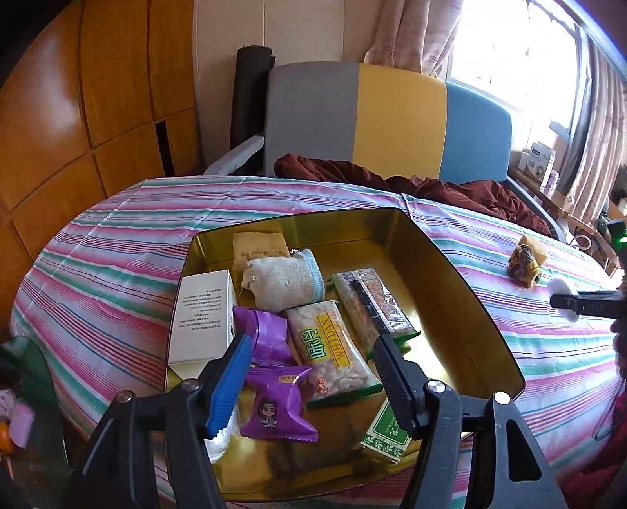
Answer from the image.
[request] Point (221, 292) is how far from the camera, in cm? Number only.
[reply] 19.5
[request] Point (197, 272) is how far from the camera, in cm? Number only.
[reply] 25.2
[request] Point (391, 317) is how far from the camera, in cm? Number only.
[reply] 21.2
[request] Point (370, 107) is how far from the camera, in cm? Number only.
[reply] 74.9
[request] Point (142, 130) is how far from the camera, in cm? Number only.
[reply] 67.2
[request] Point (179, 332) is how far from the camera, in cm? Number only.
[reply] 16.2
